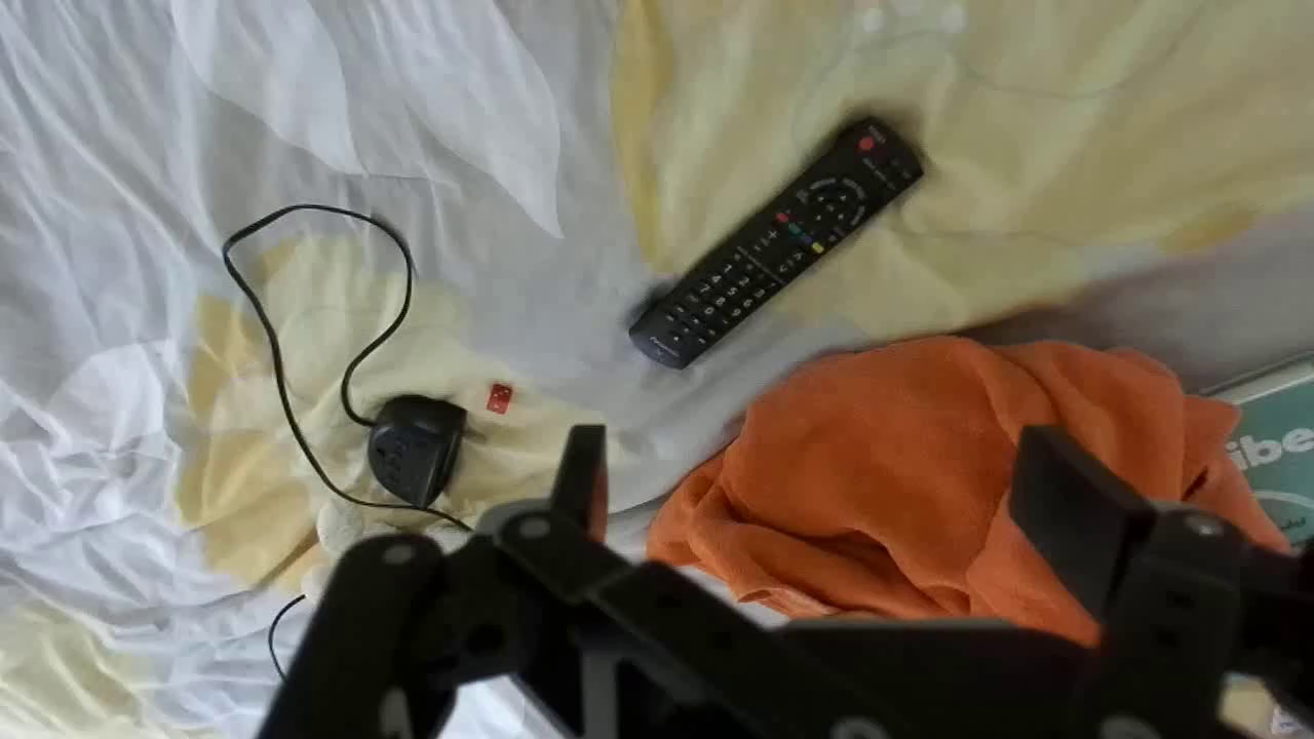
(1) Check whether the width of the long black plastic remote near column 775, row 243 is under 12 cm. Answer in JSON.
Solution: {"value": true}
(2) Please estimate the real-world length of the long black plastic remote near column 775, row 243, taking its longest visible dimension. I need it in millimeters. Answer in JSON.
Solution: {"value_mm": 212}
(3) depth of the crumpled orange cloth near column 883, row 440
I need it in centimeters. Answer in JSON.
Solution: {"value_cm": 44.8}
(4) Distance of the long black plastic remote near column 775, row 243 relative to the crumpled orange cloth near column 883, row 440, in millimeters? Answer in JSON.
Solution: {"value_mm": 135}
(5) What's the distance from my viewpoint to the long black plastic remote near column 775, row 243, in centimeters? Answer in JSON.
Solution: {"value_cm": 46.0}
